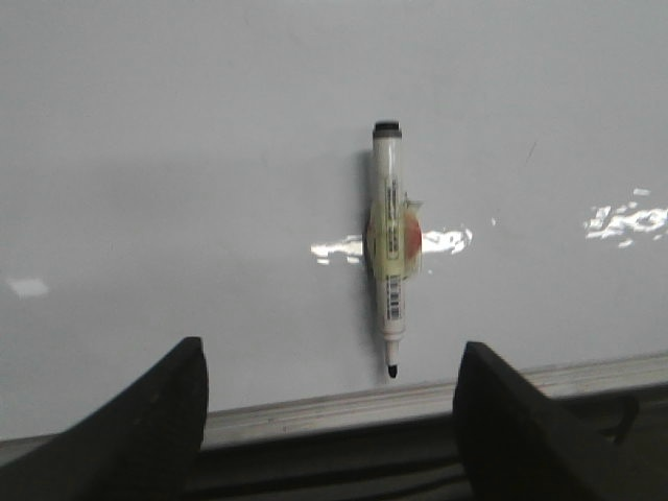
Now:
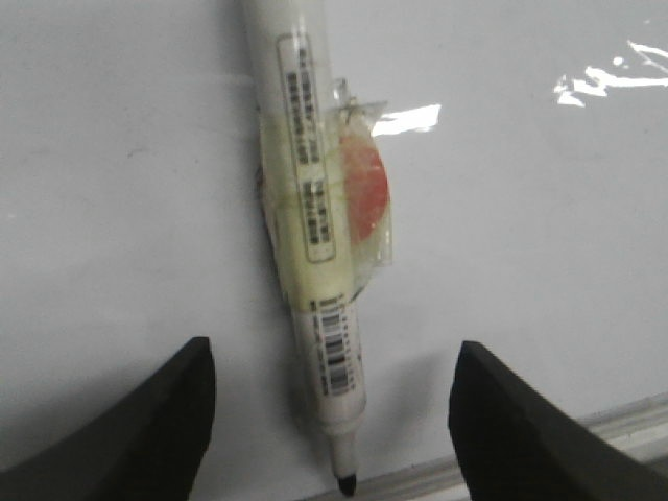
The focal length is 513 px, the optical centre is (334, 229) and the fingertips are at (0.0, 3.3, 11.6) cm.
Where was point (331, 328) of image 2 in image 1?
[393, 288]
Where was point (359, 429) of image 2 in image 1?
[401, 340]
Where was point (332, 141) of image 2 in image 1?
[401, 213]
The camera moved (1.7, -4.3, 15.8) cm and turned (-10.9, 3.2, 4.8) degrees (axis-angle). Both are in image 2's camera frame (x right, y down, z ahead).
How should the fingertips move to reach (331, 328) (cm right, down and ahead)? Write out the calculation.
In image 1: (393, 288)
Lens distortion: small
Without the rotation = (393, 288) rotated by (10.9, -3.2, -4.8) degrees = (365, 186)
Parallax in y = 186 − 328 = -142 px
Pixels from centre = 186 − 229 = -43 px
Depth = (focal length × move down − pixels from centre × move ahead) ÷ parallax = (513 × (-4.3) − (-43) × 15.8) ÷ (-142) = (-2205.9 − (-679.4)) ÷ (-142) = -1526.5 ÷ (-142) = 10.8 cm
Right of the camera = (x − centre x) × depth ÷ focal length = (331 − 334) × 10.8 ÷ 513 = -0.1 cm
Down from the camera = (y − centre y) × depth ÷ focal length = (328 − 229) × 10.8 ÷ 513 = 2.1 cm
From the fingertips = (right, down, depth) − fingertips = (-0.1, 2.1, 10.8) − (0.0, 3.3, 11.6) = (-0.1, -1.2, -0.8) cm
Is that point where the fingertips would close? maybe
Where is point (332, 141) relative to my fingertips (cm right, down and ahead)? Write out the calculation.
In image 1: (401, 213)
Lens distortion: small
Without the rotation = (401, 213) rotated by (10.9, -3.2, -4.8) degrees = (368, 109)
Parallax in x = 368 − 332 = 36 px
Pixels from centre = 368 − 334 = 34 px
Depth = (focal length × move right − pixels from centre × move ahead) ÷ parallax = (513 × 1.7 − 34 × 15.8) ÷ 36 = (872.1 − 537.2) ÷ 36 = 334.9 ÷ 36 = 9.3 cm
Right of the camera = (x − centre x) × depth ÷ focal length = (332 − 334) × 9.3 ÷ 513 = 0.0 cm
Down from the camera = (y − centre y) × depth ÷ focal length = (141 − 229) × 9.3 ÷ 513 = -1.6 cm
From the fingertips = (right, down, depth) − fingertips = (0.0, -1.6, 9.3) − (0.0, 3.3, 11.6) = (0.0, -4.9, -2.3) cm
Is that point where the fingertips would close? no
